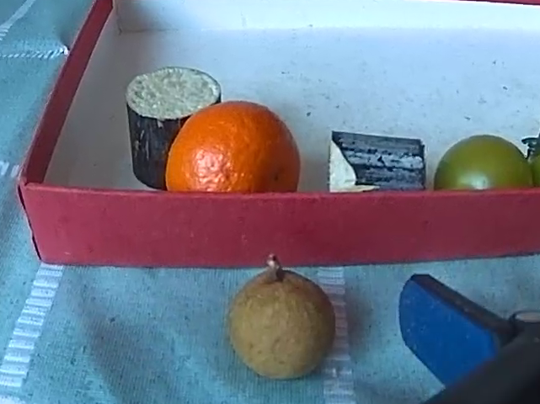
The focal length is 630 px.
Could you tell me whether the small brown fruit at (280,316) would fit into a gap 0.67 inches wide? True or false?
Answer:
false
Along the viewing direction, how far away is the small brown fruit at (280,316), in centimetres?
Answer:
about 14.6 centimetres
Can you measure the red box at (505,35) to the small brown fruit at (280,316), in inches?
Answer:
about 9.9 inches
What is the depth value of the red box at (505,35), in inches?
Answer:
about 12.6 inches
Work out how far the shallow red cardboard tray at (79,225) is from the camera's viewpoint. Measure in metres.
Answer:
about 0.181 metres
